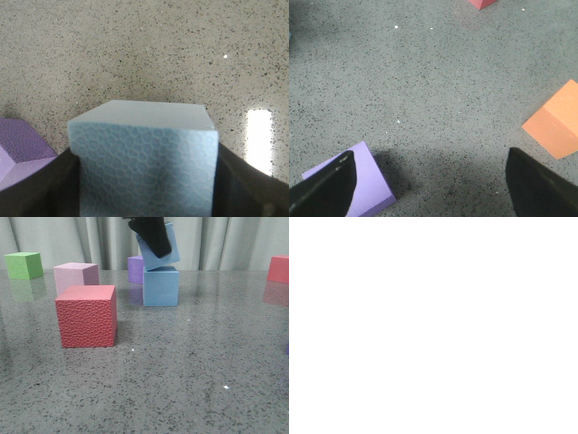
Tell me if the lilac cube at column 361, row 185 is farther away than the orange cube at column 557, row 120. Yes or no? No
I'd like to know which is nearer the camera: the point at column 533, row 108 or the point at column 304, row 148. The point at column 304, row 148
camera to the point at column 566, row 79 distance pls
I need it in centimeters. 35 centimeters
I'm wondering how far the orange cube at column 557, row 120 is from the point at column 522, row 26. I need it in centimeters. 21 centimeters
